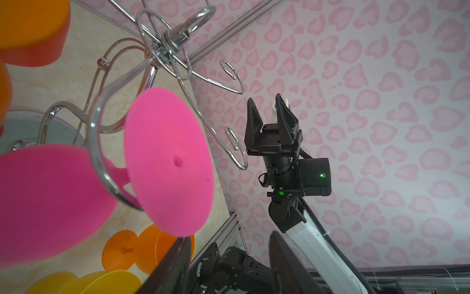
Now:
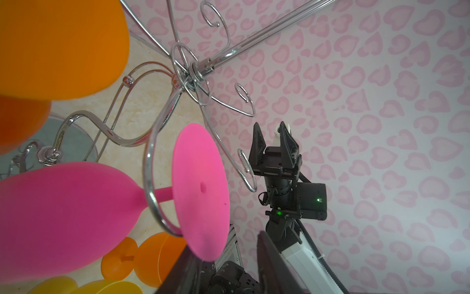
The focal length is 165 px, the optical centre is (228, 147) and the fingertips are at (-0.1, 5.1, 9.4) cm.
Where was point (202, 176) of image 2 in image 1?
[176, 149]
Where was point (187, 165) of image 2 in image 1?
[153, 134]
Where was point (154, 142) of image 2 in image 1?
[102, 106]
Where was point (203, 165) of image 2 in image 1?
[178, 138]
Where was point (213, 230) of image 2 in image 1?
[193, 207]
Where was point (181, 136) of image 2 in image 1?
[140, 101]
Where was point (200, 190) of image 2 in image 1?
[174, 164]
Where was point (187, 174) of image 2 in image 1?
[153, 145]
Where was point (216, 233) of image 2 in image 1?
[196, 210]
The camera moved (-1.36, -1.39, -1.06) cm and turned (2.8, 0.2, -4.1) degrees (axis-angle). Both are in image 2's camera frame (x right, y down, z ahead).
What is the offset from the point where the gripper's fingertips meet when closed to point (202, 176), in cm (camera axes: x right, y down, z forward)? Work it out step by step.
In image 1: (176, 149)
Lens distortion: small
With the camera's turn undone = (176, 149) rotated by (-2.8, -0.2, 4.1) degrees = (175, 153)
Shift in x = 175 − 202 = -27 px
Pixels from centre = 175 − 228 = -53 px
Depth = (focal length × move right − pixels from centre × move ahead) / shift = (165 × (-1.36) − (-53) × (-1.06)) / (-27) = (-224.4 − 56.18) / (-27) = -280.58 / (-27) = 10.4 cm
Right of the camera = (x − centre x) × depth / focal length = (202 − 228) × 10.4 / 165 = -1.6 cm
Down from the camera = (y − centre y) × depth / focal length = (176 − 147) × 10.4 / 165 = 1.8 cm
From the fingertips = (right, down, depth) − fingertips = (-1.6, 1.8, 10.4) − (-0.1, 5.1, 9.4) = (-1.5, -3.3, 1.0) cm
Would the fingertips close on that exact spot? no
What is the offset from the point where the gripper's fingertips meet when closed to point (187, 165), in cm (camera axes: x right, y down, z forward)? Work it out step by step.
In image 1: (153, 134)
Lens distortion: small
With the camera's turn undone = (153, 134) rotated by (-2.8, -0.2, 4.1) degrees = (153, 137)
Shift in x = 153 − 187 = -34 px
Pixels from centre = 153 − 228 = -75 px
Depth = (focal length × move right − pixels from centre × move ahead) / shift = (165 × (-1.36) − (-75) × (-1.06)) / (-34) = (-224.4 − 79.5) / (-34) = -303.9 / (-34) = 8.9 cm
Right of the camera = (x − centre x) × depth / focal length = (187 − 228) × 8.9 / 165 = -2.2 cm
Down from the camera = (y − centre y) × depth / focal length = (165 − 147) × 8.9 / 165 = 1.0 cm
From the fingertips = (right, down, depth) − fingertips = (-2.2, 1.0, 8.9) − (-0.1, 5.1, 9.4) = (-2.1, -4.1, -0.5) cm
Would the fingertips close on that exact spot? no
